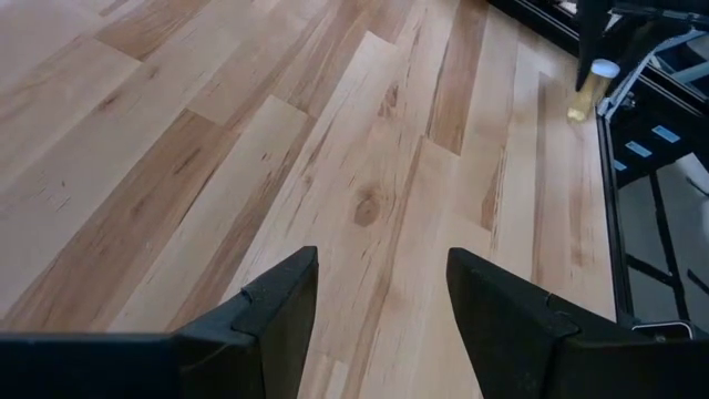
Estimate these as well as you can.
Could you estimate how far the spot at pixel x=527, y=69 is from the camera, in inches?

Roughly 18.0 inches from the viewpoint.

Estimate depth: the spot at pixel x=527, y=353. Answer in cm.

Somewhere near 6.7 centimetres.

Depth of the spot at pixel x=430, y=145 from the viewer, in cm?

The depth is 33.1 centimetres.

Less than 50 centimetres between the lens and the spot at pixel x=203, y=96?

yes

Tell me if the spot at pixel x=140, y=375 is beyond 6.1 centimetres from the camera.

no

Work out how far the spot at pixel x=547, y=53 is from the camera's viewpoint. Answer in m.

I'd estimate 0.497 metres.

